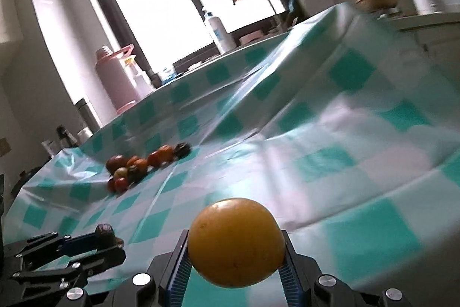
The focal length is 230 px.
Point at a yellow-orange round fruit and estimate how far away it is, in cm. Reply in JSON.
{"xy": [235, 243], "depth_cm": 9.1}
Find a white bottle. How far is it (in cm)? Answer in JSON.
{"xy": [223, 39], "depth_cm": 102.3}
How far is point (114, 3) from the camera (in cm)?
98.2
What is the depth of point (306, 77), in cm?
31.2
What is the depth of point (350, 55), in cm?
25.4
